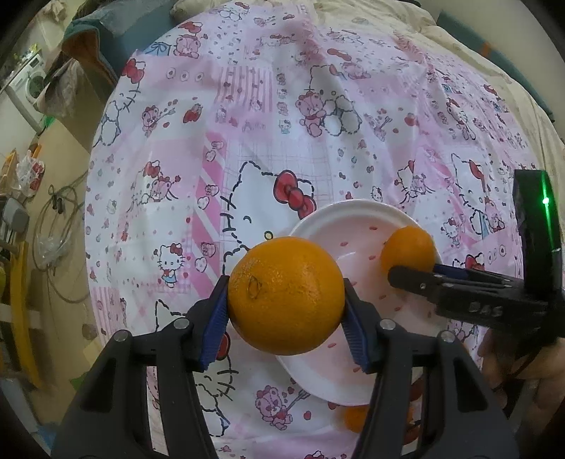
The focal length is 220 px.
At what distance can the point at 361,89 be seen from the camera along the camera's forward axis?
29.4 centimetres

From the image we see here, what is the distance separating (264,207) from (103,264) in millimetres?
210

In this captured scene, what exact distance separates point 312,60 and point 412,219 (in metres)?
0.277

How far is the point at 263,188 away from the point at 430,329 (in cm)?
23.5

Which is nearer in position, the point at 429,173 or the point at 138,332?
the point at 138,332

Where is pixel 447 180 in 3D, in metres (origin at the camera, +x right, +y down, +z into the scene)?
(0.231, -0.065, 0.239)

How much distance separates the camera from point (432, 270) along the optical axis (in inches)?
6.87

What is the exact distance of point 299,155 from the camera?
0.237 metres

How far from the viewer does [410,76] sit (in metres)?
0.285

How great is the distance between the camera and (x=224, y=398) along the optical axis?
0.138m

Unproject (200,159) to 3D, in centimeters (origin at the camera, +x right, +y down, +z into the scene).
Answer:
(-8.7, -7.0, 20.8)

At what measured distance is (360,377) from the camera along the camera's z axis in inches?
6.32

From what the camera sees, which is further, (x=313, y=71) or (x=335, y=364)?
(x=313, y=71)

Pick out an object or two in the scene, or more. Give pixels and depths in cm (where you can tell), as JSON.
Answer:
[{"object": "washing machine", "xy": [30, 81]}, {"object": "white plate", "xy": [353, 207], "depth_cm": 20.7}]

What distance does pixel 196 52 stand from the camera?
234 mm

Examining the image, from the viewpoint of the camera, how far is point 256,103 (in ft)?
0.830

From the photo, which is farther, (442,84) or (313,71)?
(442,84)

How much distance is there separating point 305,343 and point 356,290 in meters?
0.133
